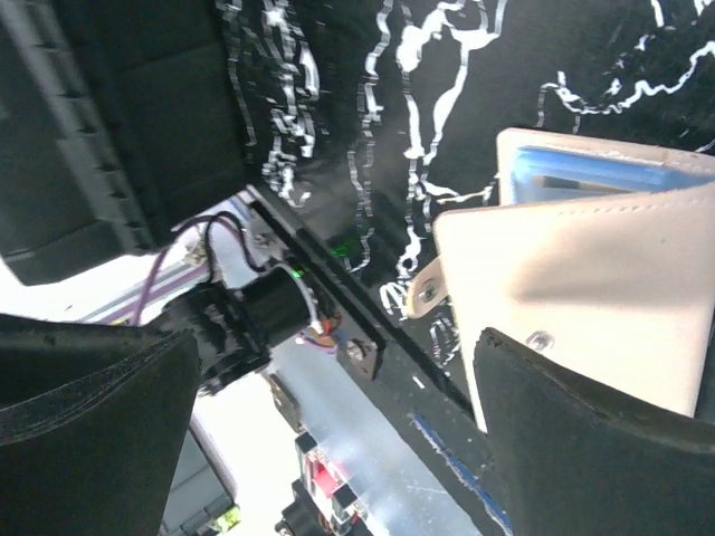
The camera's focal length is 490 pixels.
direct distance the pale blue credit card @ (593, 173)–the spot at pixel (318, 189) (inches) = 8
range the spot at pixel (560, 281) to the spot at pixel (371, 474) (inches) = 21
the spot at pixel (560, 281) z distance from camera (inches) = 6
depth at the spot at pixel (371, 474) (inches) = 24
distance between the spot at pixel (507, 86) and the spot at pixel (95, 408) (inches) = 6
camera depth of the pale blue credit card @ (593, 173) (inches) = 6
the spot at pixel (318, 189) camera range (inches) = 13
